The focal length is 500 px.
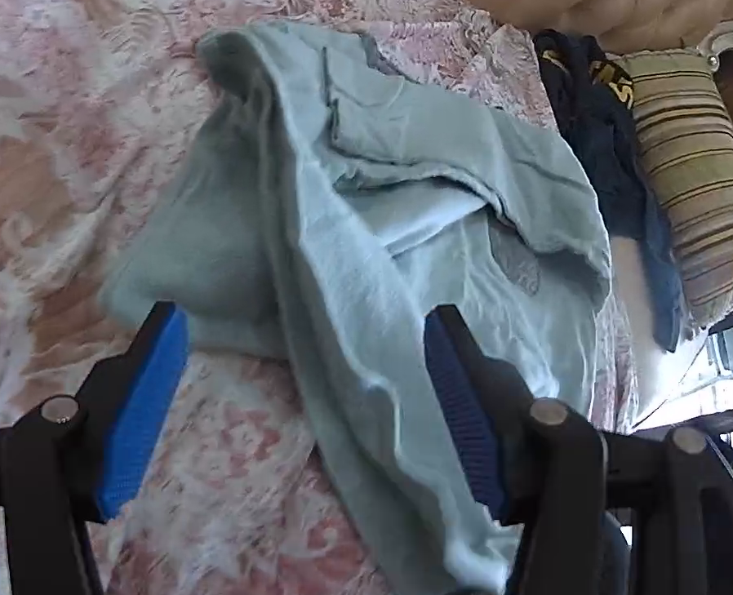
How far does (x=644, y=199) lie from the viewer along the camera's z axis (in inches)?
25.45

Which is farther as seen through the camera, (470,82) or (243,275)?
(470,82)

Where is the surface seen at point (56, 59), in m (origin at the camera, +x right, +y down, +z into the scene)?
(-0.148, -0.109, 0.188)

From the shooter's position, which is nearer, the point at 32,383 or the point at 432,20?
the point at 32,383

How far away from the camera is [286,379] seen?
228 millimetres

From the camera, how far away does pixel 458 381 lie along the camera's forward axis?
0.326 ft

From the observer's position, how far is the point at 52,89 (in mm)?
185

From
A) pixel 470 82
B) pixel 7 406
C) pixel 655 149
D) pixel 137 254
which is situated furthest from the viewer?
pixel 655 149

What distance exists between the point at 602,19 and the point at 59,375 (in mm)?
891

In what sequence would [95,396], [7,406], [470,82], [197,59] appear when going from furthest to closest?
[470,82] > [197,59] > [7,406] > [95,396]

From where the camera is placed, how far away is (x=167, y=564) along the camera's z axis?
18.1 cm

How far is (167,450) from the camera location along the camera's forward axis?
187 millimetres

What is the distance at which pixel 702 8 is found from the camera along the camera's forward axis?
0.741 meters

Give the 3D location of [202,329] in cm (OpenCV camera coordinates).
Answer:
(-7.0, 1.5, 20.9)

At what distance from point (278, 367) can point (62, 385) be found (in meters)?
0.096

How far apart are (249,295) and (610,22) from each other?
0.825 meters

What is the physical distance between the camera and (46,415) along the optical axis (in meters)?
0.072

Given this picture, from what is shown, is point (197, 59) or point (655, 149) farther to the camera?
point (655, 149)

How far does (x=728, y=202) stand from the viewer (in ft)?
2.496

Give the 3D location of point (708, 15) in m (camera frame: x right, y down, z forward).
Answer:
(0.753, -0.534, 0.764)

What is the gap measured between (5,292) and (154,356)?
0.114m

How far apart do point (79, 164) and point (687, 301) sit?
877 mm

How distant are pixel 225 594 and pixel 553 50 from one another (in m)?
0.808
